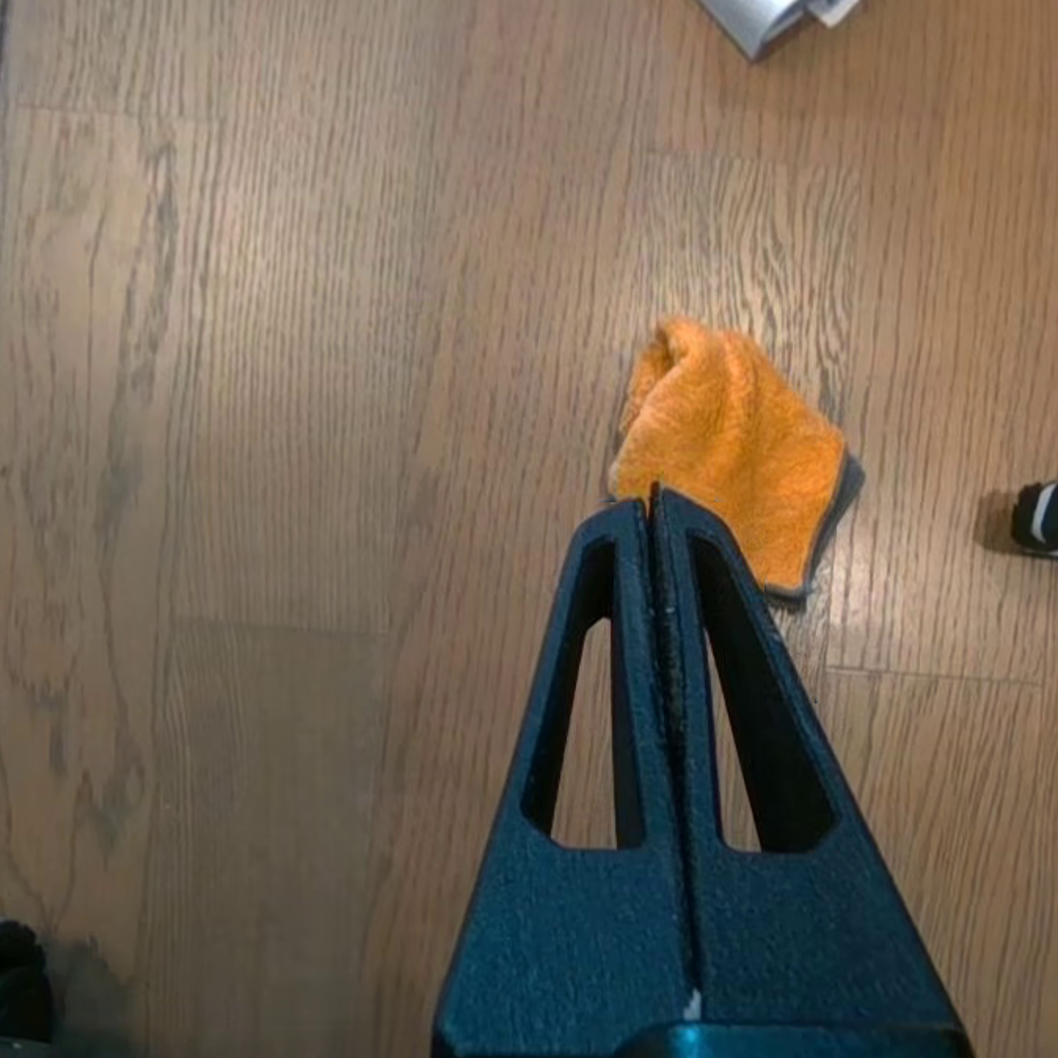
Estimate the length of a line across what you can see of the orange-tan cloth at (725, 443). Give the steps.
Real size ~ 13.3 cm
Endpoints: (630, 385), (831, 508)
Size in pixels = sqrt((831 - 630)**2 + (508 - 385)**2) = 236 px
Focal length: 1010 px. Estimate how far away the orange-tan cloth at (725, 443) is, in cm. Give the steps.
Distance = focal length * real size / size in pixels = 1010 * 13.3 / 236 = 56.9 cm
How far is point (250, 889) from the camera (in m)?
0.585
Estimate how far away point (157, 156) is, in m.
0.603
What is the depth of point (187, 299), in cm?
60.0
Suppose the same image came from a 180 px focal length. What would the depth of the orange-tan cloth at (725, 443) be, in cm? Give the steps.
Distance = focal length * real size / size in pixels = 180 * 13.3 / 236 = 10.1 cm
